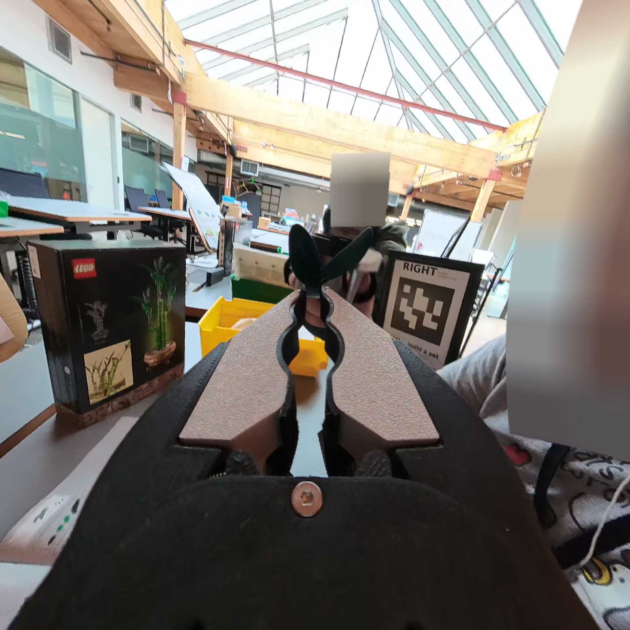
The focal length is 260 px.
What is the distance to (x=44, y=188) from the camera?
8.855 feet

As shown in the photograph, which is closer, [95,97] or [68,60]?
[68,60]

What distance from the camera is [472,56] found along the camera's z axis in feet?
16.079

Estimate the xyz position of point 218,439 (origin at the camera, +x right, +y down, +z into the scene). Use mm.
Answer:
(-24, 30, 64)

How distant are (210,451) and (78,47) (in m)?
7.441

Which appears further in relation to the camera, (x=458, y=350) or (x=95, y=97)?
(x=95, y=97)

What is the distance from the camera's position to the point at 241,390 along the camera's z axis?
7.7 cm

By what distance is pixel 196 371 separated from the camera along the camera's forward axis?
8.4 centimetres

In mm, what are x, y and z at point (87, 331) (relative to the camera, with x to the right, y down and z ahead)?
(-309, 22, 358)

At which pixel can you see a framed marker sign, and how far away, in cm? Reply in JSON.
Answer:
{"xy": [426, 306], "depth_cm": 68.9}

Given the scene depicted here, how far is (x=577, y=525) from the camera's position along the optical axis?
0.255 m

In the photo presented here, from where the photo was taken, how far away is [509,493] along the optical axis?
5.4 centimetres

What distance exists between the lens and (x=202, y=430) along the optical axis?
67mm

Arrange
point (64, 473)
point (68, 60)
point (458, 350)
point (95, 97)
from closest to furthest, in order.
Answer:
point (64, 473) → point (458, 350) → point (68, 60) → point (95, 97)

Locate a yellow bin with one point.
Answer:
(235,317)

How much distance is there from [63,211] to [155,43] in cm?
453.0

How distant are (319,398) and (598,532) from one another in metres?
0.410

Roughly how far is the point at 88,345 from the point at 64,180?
634.7 centimetres

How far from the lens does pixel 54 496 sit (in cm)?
29.8

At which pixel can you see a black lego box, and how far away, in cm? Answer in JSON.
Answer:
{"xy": [112, 324], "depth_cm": 38.8}
